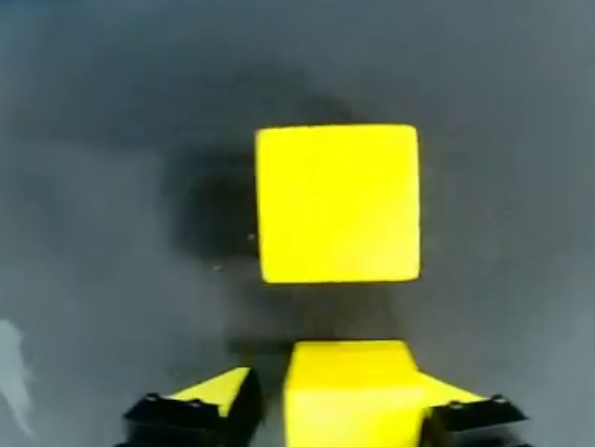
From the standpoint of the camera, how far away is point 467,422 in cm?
5.9

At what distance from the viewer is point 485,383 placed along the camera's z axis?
0.095 m

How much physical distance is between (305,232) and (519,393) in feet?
0.319

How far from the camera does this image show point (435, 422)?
0.063 metres

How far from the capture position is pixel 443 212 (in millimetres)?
94

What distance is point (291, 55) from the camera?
95mm

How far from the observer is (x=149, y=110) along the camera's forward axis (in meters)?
0.101

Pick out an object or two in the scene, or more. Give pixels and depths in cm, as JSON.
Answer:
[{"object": "yellow cube", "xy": [349, 415], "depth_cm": 6.7}]

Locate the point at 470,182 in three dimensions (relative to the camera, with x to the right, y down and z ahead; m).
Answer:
(0.049, -0.012, 0.092)

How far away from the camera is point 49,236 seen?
0.356 ft

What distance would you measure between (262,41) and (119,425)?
0.479 feet

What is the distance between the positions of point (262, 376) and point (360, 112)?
0.083m

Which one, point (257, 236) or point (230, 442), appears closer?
point (230, 442)

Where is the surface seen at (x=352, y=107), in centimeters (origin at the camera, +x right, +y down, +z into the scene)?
(1.5, -3.2, 9.4)

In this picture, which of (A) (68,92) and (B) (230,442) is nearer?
(B) (230,442)

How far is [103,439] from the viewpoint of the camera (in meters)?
0.113

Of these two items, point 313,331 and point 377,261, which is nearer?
point 377,261

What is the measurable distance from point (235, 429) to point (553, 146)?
4.86 inches
